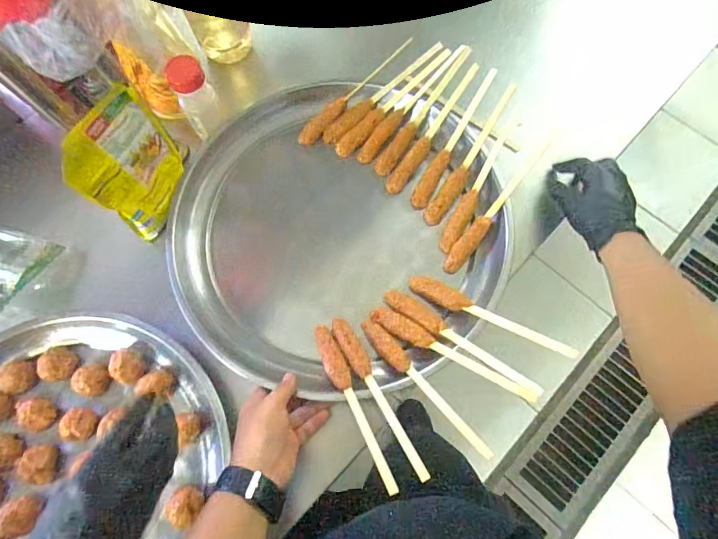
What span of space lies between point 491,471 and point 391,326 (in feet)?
0.633

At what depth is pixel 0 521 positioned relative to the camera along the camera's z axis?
0.474 metres

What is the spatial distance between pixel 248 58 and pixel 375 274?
425mm

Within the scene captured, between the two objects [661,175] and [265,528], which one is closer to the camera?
[265,528]

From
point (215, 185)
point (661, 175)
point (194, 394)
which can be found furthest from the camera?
point (661, 175)

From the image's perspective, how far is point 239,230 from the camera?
0.585m

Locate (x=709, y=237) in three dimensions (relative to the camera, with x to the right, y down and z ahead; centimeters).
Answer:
(125.0, -11.5, 152.2)

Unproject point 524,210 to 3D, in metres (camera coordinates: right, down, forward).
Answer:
(0.248, -0.089, 0.636)

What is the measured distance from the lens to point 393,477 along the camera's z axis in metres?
0.432

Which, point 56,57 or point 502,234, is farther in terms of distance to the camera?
point 502,234

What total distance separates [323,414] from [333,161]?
1.136 ft

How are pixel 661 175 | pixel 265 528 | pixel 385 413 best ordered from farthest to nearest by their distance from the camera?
1. pixel 661 175
2. pixel 385 413
3. pixel 265 528

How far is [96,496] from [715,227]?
1925mm

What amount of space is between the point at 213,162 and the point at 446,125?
1.080 feet

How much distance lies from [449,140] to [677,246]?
137.2cm

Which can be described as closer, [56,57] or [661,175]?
[56,57]

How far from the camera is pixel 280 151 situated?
2.013 ft

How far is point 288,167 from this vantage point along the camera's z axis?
61.0cm

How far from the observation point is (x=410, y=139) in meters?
0.611

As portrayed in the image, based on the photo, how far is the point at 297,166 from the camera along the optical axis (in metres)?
0.611

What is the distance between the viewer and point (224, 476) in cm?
40.0

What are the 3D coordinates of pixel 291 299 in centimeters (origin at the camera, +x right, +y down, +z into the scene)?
(-9.0, 4.0, 56.9)

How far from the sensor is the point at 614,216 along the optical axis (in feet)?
1.630
